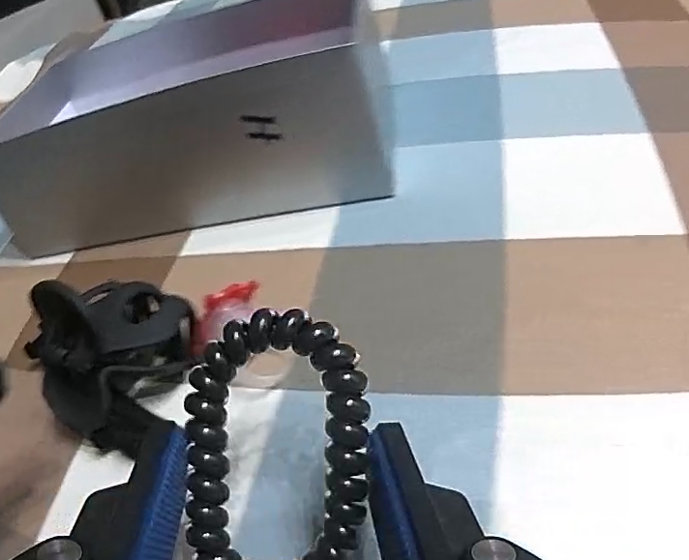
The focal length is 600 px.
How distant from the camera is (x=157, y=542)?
0.084 meters

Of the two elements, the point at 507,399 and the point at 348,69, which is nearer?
the point at 507,399

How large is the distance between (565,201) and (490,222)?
3.0 centimetres

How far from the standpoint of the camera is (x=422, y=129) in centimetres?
26.3

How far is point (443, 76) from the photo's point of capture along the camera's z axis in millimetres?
296

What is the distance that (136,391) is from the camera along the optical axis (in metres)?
0.187

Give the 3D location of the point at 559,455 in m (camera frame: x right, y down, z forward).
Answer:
(0.055, 0.044, 0.139)

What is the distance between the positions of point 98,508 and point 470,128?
22.1cm

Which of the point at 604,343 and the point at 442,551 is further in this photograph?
the point at 604,343

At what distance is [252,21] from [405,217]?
0.449 feet

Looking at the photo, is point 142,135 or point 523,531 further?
point 142,135

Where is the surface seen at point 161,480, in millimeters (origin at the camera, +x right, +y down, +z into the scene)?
(-31, 34, 94)

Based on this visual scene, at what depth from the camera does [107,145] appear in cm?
21.9

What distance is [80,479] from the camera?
16.6 centimetres

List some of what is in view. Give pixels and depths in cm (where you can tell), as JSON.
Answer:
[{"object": "black spiral hair tie", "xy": [277, 462]}, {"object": "checked bedcover", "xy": [649, 290], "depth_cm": 16.8}]

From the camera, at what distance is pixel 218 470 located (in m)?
0.116

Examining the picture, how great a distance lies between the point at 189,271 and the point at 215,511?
0.130 meters

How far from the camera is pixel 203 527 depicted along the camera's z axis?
0.113m
